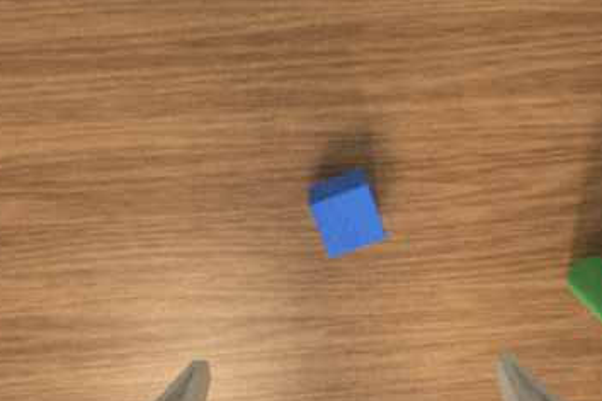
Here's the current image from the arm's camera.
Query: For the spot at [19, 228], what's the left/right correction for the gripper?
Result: 6.5 inches left.
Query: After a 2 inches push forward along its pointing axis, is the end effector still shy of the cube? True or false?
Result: True.
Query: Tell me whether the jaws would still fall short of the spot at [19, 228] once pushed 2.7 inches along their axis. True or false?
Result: True.
